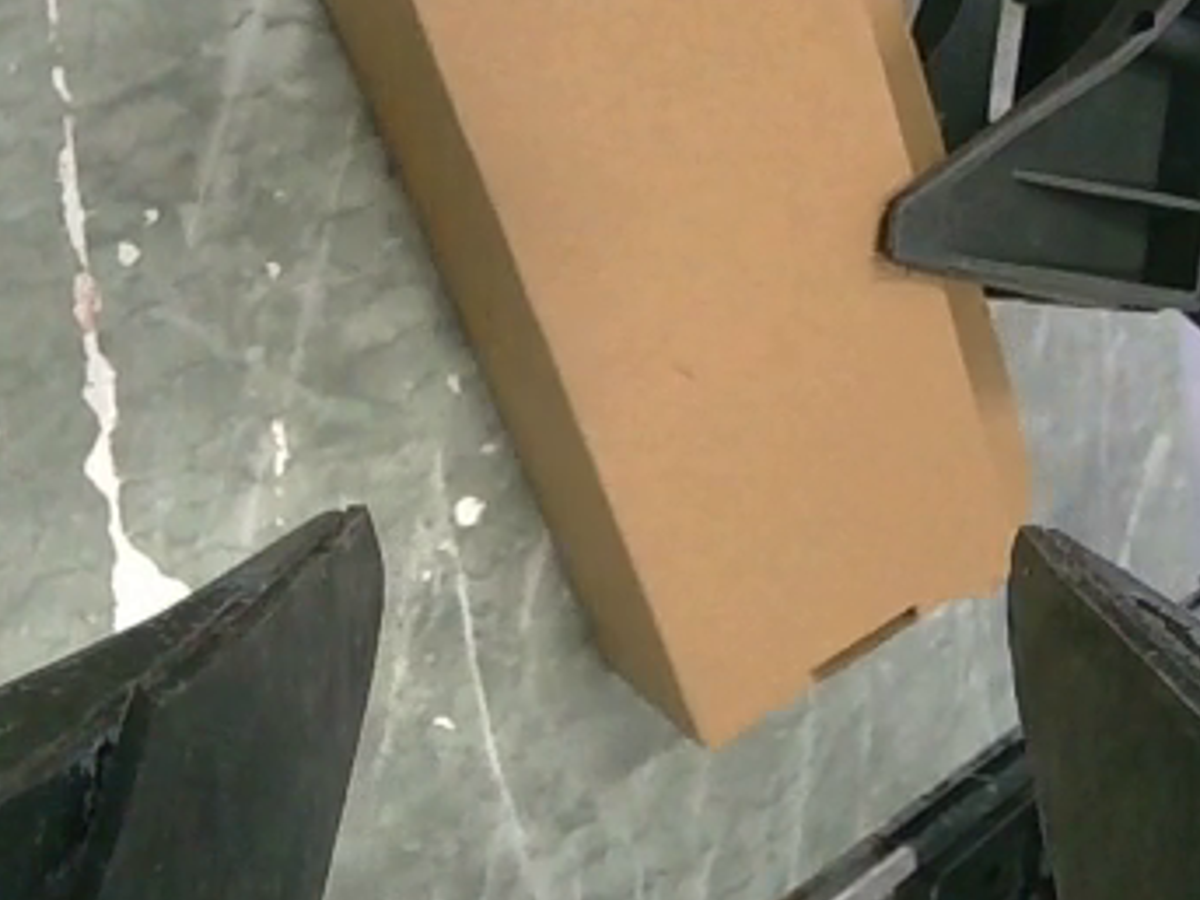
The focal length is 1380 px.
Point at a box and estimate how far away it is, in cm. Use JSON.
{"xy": [645, 85], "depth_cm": 26.7}
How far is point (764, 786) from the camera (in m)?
0.396
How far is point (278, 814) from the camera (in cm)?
11.9
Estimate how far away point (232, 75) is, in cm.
26.5
